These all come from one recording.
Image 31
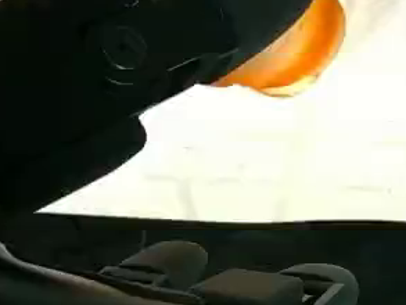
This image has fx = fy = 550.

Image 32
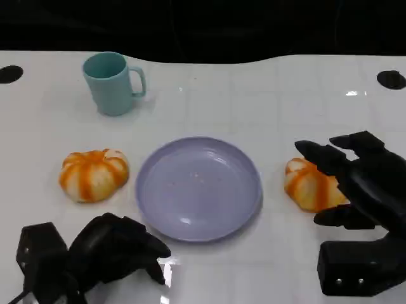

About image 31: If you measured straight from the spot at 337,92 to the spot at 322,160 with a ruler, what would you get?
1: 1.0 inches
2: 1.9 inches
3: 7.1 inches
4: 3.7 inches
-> 4
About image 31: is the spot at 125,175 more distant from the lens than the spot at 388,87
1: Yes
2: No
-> 1
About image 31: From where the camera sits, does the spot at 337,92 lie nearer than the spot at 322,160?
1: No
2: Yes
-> 2
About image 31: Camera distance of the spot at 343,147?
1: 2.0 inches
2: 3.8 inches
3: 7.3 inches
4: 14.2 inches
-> 4
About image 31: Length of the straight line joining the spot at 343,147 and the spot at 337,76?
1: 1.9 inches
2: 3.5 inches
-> 2
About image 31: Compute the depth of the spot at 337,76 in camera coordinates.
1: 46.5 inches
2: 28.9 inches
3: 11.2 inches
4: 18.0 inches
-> 3
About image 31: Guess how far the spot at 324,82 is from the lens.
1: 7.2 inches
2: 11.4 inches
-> 2
